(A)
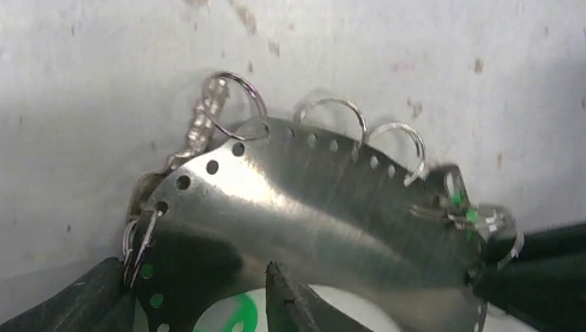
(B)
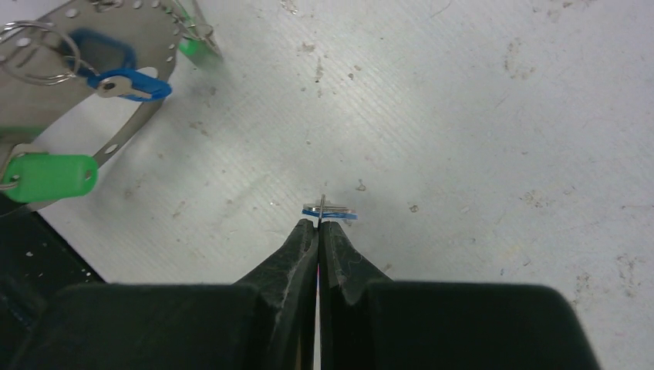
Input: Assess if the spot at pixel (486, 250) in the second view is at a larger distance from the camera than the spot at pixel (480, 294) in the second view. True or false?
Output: true
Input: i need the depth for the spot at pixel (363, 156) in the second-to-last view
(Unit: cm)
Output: Looks like 18.6 centimeters.
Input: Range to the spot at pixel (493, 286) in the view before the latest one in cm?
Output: 21.5 centimeters.
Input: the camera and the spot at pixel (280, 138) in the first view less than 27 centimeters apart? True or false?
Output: true
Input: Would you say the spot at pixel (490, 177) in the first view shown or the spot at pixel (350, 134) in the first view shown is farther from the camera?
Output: It's the spot at pixel (490, 177) in the first view shown.
